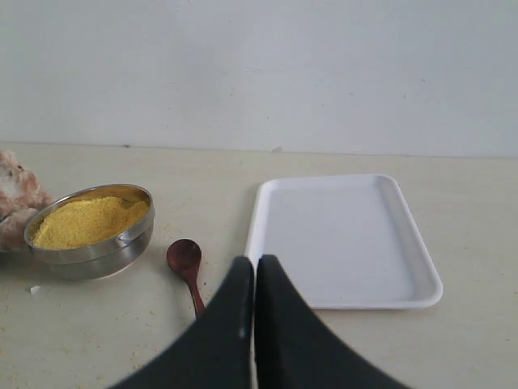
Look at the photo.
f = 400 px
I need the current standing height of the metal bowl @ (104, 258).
roughly 5.9 centimetres
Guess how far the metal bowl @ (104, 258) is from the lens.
roughly 42.0 centimetres
